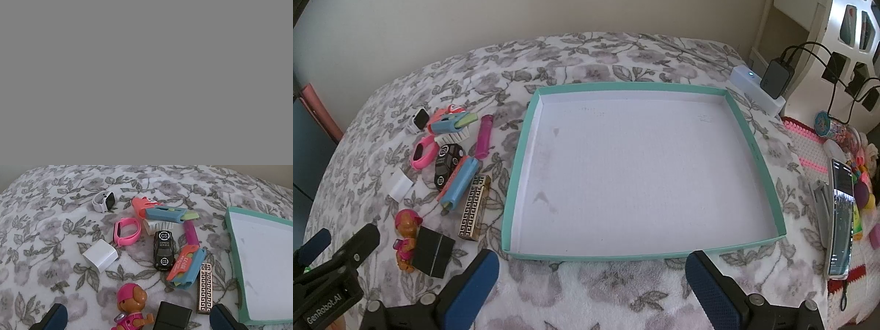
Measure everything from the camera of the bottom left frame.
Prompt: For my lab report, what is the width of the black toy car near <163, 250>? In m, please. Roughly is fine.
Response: Approximately 0.03 metres

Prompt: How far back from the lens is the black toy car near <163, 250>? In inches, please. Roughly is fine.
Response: Approximately 10 inches

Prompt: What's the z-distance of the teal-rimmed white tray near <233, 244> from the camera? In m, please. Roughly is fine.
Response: Approximately 0.26 metres

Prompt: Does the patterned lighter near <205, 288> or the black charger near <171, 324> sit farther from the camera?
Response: The patterned lighter

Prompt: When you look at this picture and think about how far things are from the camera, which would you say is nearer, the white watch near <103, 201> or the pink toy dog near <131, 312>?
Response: The pink toy dog

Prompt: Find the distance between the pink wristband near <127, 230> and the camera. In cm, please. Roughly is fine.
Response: Approximately 32 centimetres

